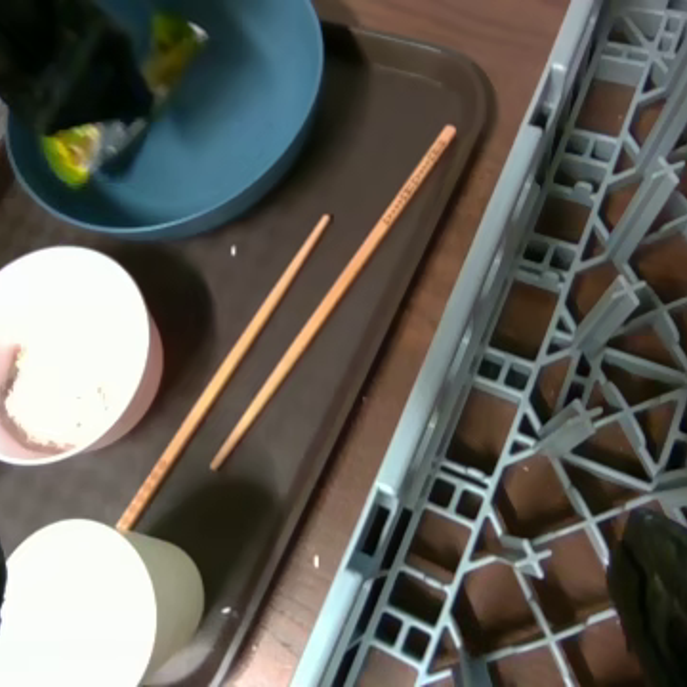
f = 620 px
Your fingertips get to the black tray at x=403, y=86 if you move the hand 63 mm right, 55 mm up and 343 mm forward.
